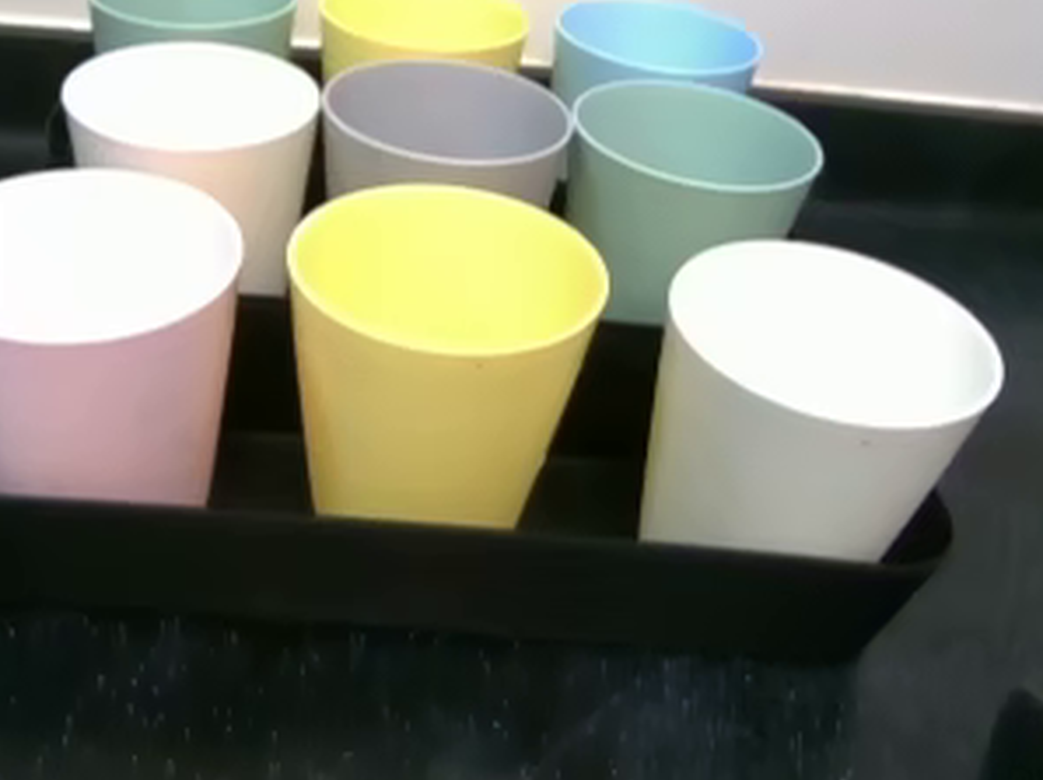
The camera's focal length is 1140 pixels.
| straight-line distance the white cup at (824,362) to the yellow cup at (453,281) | 9.9 centimeters. |
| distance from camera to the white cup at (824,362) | 29.6 centimeters. |
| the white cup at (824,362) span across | 6.8 centimeters. |
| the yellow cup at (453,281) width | 6.5 centimeters. |
